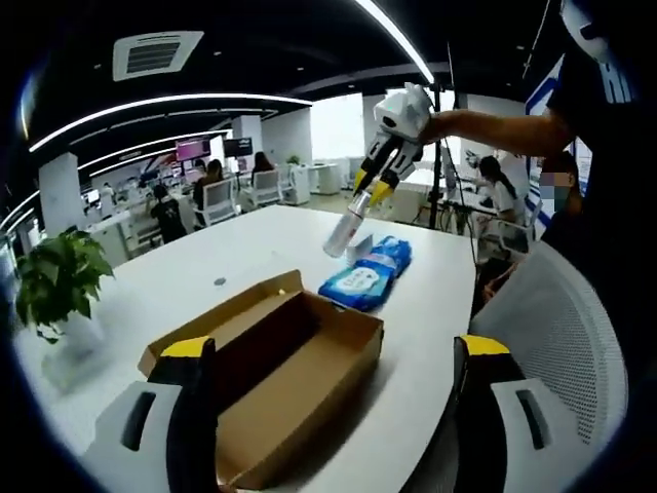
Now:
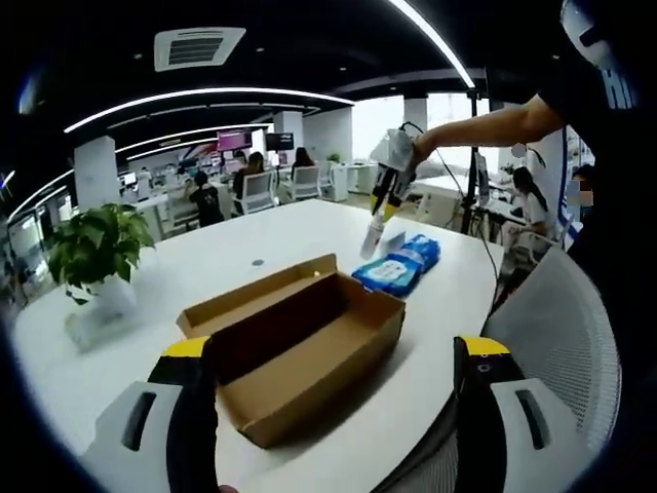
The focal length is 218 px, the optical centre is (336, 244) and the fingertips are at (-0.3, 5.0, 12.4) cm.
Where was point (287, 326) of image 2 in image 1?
[258, 356]
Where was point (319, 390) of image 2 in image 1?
[307, 427]
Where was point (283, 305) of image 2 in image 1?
[251, 333]
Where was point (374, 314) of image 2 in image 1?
[351, 336]
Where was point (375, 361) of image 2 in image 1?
[358, 383]
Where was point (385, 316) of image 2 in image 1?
[364, 338]
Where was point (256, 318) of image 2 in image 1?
[223, 351]
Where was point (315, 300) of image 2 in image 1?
[284, 322]
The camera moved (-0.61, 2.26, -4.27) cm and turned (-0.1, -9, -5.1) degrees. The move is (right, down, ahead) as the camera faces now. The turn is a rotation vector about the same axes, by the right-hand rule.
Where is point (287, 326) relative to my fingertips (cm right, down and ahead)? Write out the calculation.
In image 1: (258, 356)
Lens distortion: too large to triangulate
Depth by eye ≈ 34.8 cm
Right of the camera ≈ -8.2 cm
Down from the camera ≈ 13.9 cm
From the fingertips = (right, down, depth) - fingertips = (-8.2, 13.9, 34.8) - (-0.3, 5.0, 12.4) = (-7.9, 8.9, 22.4) cm
Between the fingers? no
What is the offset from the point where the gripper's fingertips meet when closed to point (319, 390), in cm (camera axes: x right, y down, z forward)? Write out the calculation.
In image 1: (307, 427)
Lens distortion: too large to triangulate
Depth by eye ≈ 20.5 cm
Right of the camera ≈ -1.8 cm
Down from the camera ≈ 16.5 cm
From the fingertips = (right, down, depth) - fingertips = (-1.8, 16.5, 20.5) - (-0.3, 5.0, 12.4) = (-1.5, 11.5, 8.1) cm
Between the fingers? no
